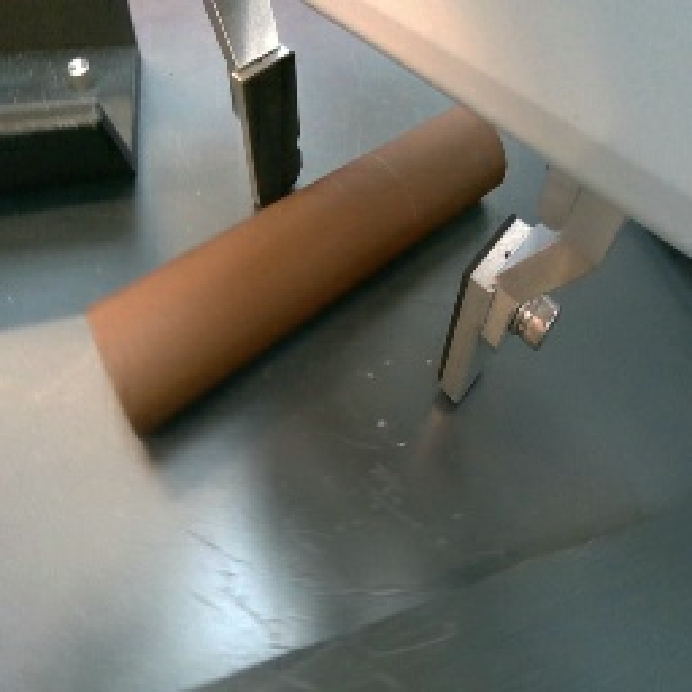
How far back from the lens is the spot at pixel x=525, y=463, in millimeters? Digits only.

124

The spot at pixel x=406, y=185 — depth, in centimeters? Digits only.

14.4

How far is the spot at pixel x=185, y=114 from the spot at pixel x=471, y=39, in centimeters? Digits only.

16.3

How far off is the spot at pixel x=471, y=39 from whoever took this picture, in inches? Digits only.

2.7

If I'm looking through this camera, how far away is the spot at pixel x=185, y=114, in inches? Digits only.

7.7

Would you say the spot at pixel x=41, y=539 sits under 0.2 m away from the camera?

yes

